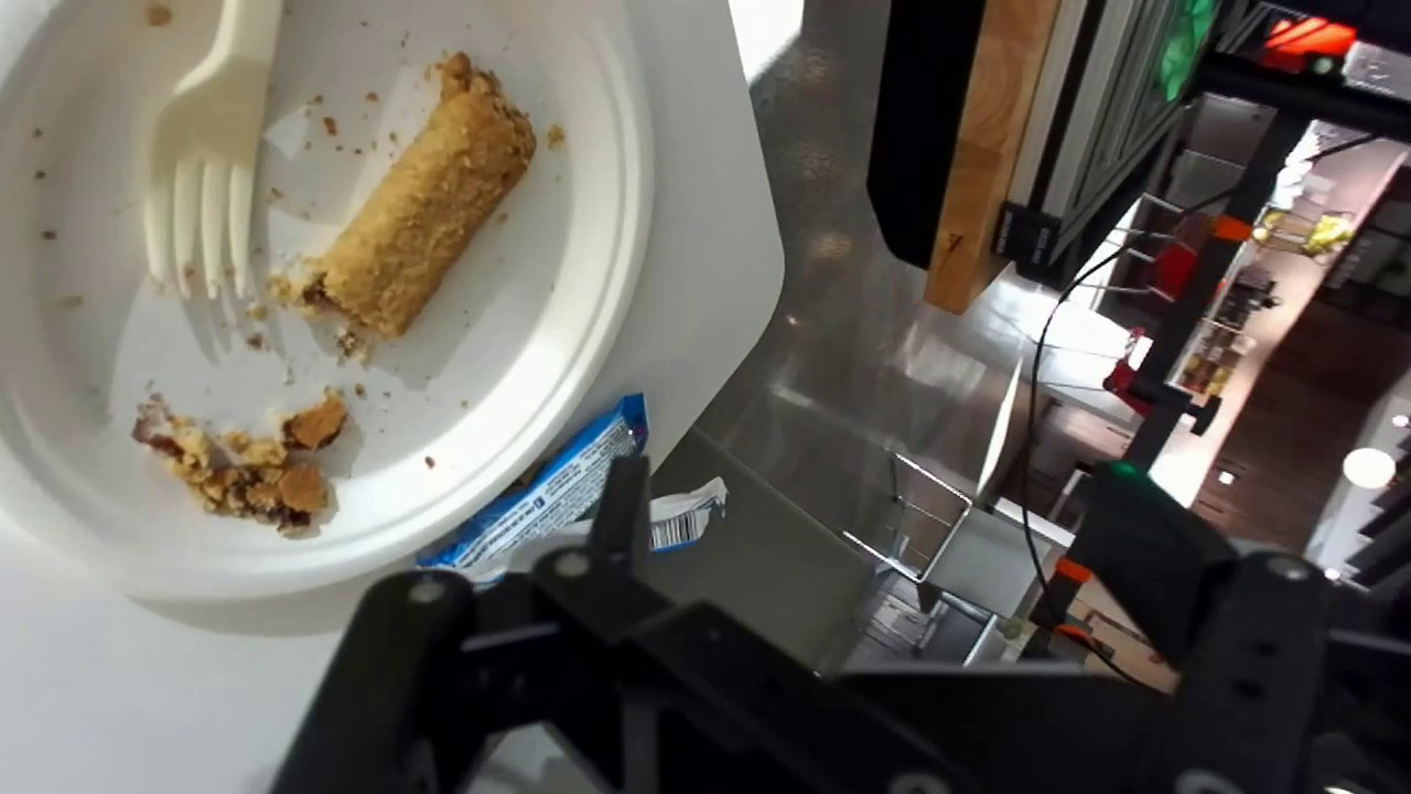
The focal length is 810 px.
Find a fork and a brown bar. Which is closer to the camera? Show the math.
Fork: at (216, 127), depth ≈ 19.2 cm
Brown bar: at (423, 210), depth ≈ 23.9 cm
Comparison: 19.2 < 23.9
Answer: fork
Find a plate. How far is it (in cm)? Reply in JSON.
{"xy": [611, 210], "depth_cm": 30.6}
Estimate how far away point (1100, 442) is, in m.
4.916
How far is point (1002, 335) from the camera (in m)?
4.141
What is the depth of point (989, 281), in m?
0.563
